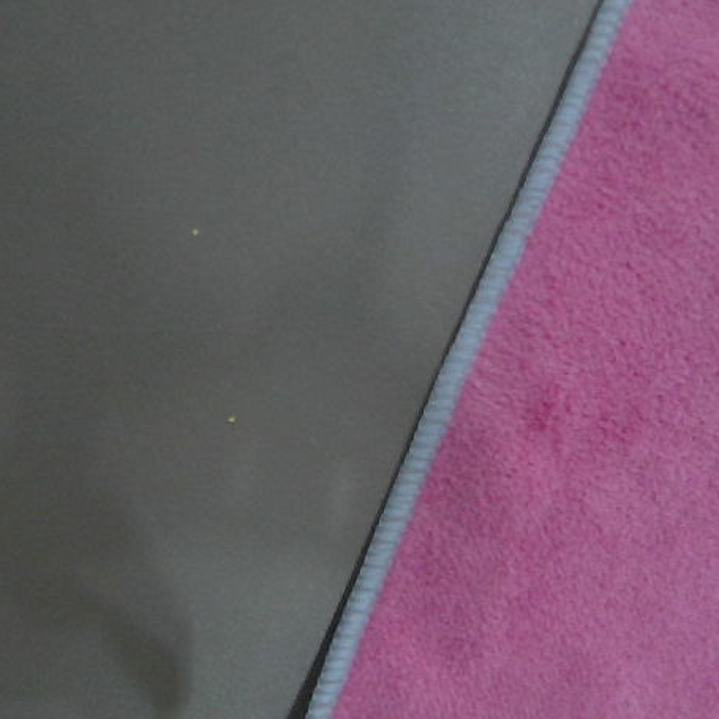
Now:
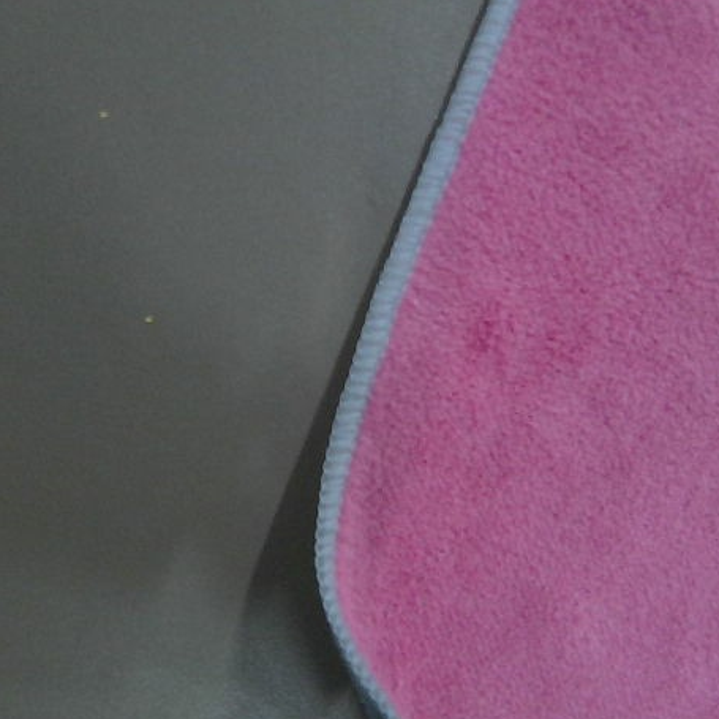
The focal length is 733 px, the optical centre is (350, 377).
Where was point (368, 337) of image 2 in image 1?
[431, 415]
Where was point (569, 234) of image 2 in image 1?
[625, 321]
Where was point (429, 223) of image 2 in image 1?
[494, 311]
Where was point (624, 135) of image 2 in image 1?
[681, 228]
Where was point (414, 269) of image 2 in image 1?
[479, 353]
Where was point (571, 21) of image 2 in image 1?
[635, 122]
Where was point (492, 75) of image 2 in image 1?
[559, 172]
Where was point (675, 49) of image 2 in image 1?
out of view
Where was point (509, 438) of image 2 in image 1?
[562, 512]
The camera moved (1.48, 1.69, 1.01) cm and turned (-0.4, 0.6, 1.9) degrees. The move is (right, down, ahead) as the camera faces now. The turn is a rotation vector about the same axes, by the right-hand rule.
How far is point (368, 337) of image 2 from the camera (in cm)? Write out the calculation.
Match in image 1: (431, 415)
Lens distortion: small
Without the rotation = (431, 415) rotated by (0.4, -0.6, -1.9) degrees = (424, 407)
Disparity in y = 407 - 337 = 70 px
Pixels from centre = 407 - 377 = 30 px
Depth = (focal length * move down - pixels from centre * move ahead) / disparity = (733 * 1.69 - 30 * 1.01) / 70 = (1238.77 - 30.3) / 70 = 1208.47 / 70 = 17.3 cm
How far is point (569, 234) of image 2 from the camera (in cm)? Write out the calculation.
Match in image 1: (625, 321)
Lens distortion: small
Without the rotation = (625, 321) rotated by (0.4, -0.6, -1.9) degrees = (614, 307)
Disparity in y = 307 - 234 = 73 px
Pixels from centre = 307 - 377 = -70 px
Depth = (focal length * move down - pixels from centre * move ahead) / disparity = (733 * 1.69 - (-70) * 1.01) / 73 = (1238.77 - (-70.7)) / 73 = 1309.47 / 73 = 17.9 cm
